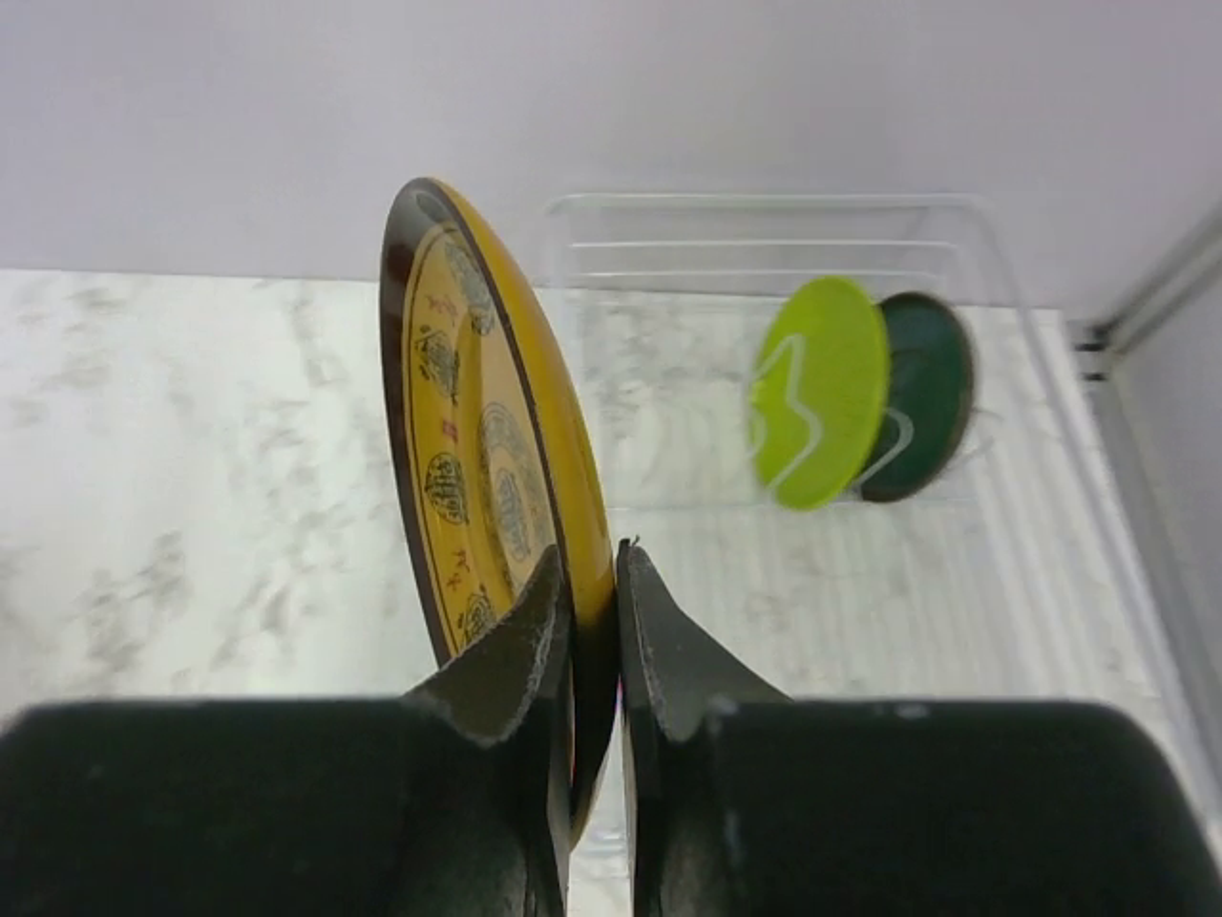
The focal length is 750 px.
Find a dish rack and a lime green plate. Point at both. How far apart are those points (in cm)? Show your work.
Dish rack: pixel (995, 583), depth: about 50.8 cm
Lime green plate: pixel (821, 363), depth: about 46.2 cm
Offset across the image: about 19.6 cm
Depth offset = 50.8 - 46.2 = 4.6 cm
Distance = sqrt(offset across the image^2 + depth offset^2) = sqrt(19.6^2 + 4.6^2) = 20.1 cm
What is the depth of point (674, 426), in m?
0.552
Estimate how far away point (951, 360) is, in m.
0.443
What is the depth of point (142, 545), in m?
0.494
